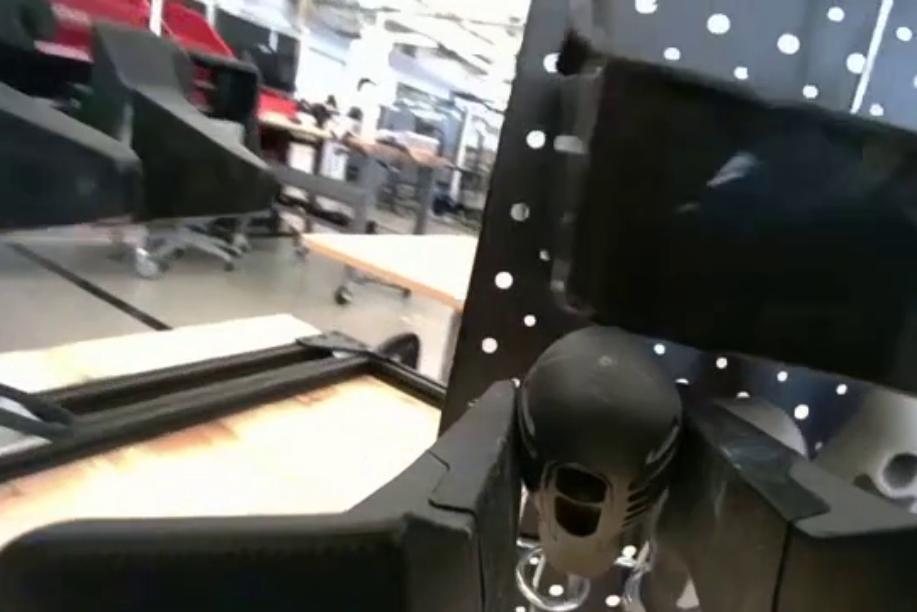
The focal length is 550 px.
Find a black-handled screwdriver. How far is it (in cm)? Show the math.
Pixel: (596, 446)
Endpoints: (524, 463), (679, 441)
Size in the image = sqrt((679 - 524)^2 + (463 - 441)^2) = 157 px
True size ≈ 2.4 cm
Distance from the camera = focal length * true size / size in the image = 550 * 2.4 / 157 = 8.4 cm
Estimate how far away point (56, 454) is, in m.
0.345
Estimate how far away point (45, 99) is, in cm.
15.5
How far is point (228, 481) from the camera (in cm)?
37.3
